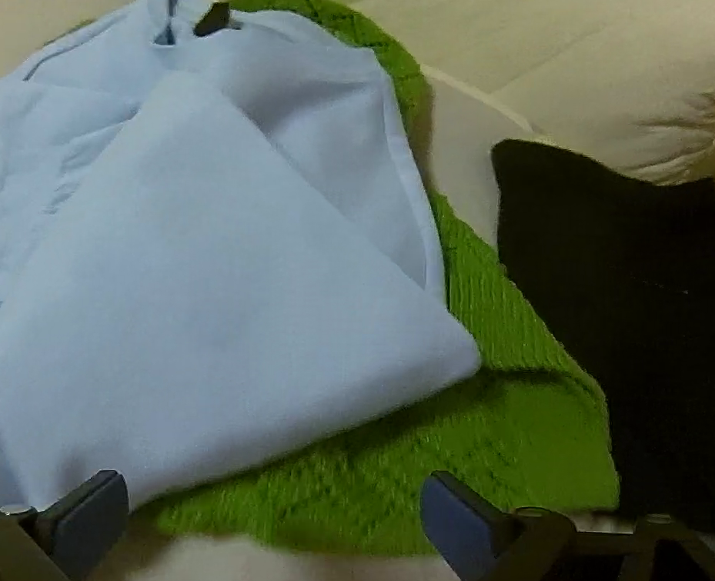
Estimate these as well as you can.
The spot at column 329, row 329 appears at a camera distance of 9 in.
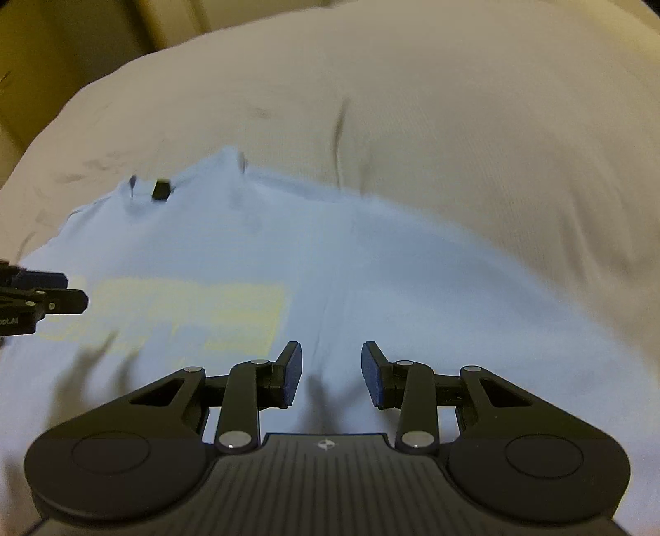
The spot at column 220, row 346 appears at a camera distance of 9 in.
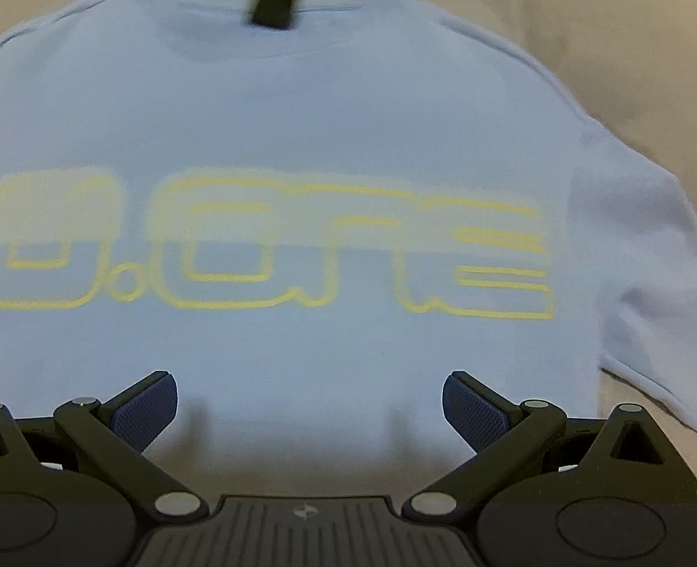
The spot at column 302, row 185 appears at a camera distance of 9 in.
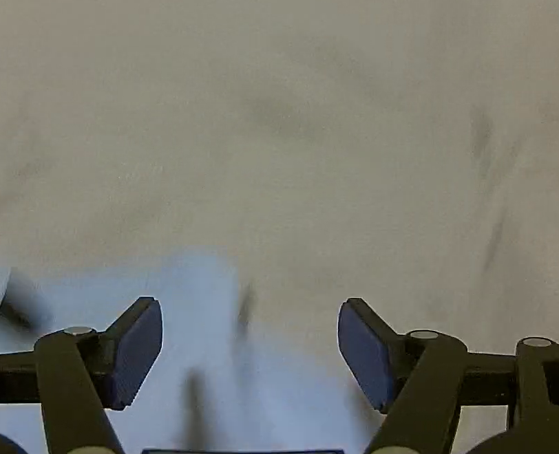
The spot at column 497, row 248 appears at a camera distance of 8 in.
